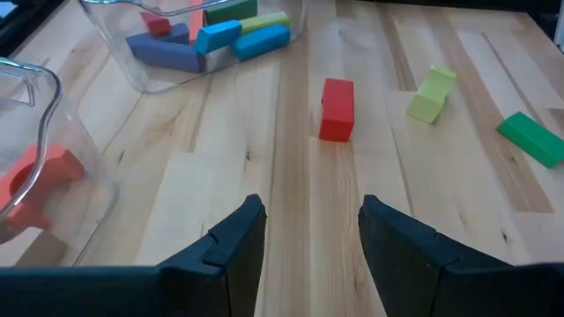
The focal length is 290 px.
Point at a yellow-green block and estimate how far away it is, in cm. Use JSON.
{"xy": [432, 94], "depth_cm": 30.0}
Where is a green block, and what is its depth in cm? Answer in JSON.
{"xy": [530, 138], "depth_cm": 28.5}
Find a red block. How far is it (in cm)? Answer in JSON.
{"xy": [335, 108], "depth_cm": 27.4}
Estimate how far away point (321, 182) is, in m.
0.260
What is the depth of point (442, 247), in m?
0.065
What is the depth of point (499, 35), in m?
0.419
